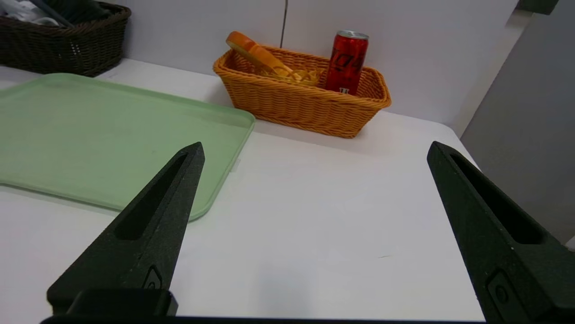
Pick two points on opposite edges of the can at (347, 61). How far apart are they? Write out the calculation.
Real size ≈ 5.4 cm
Edge pixels: (330, 58), (362, 65)
Apparent size = √((362 − 330)² + (65 − 58)²) = 33 px
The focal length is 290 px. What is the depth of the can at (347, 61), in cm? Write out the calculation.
Depth = focal length × real size / apparent size = 290 × 5.4 / 33 = 47.5 cm
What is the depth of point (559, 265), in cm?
6.6
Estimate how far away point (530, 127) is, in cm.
65.7
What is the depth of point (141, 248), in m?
0.069
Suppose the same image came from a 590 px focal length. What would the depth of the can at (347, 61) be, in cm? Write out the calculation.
Depth = focal length × real size / apparent size = 590 × 5.4 / 33 = 96.5 cm
